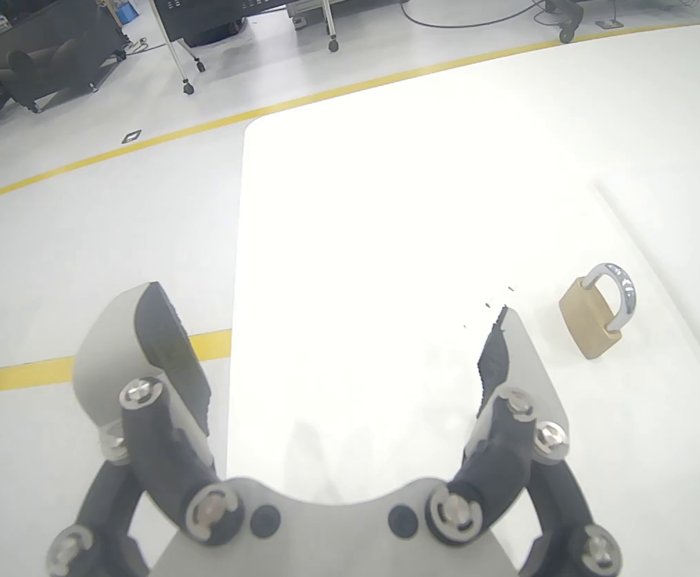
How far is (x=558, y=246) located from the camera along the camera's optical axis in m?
0.268

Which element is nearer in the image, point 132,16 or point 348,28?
point 348,28

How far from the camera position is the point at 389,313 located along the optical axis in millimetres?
261

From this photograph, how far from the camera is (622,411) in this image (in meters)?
0.199

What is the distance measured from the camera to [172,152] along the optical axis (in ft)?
6.119

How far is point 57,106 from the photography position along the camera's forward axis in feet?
9.342

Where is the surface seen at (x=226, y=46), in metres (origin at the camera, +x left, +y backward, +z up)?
(1.038, -2.704, 2.032)

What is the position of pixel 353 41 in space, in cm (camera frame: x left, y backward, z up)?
(-2.6, -223.3, 168.5)

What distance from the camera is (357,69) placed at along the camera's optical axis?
1980 millimetres

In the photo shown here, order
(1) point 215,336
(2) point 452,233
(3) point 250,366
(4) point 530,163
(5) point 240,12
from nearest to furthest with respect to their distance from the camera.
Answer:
(3) point 250,366, (2) point 452,233, (4) point 530,163, (1) point 215,336, (5) point 240,12

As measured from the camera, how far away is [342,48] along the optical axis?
2198mm

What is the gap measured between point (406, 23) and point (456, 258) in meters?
2.666

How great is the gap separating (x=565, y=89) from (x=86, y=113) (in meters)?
3.450

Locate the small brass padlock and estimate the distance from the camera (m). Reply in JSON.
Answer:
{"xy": [592, 326], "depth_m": 0.205}

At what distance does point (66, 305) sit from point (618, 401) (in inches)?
70.51

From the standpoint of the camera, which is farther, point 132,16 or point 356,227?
point 132,16

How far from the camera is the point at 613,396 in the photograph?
8.04 inches

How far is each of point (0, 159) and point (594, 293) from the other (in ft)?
12.881
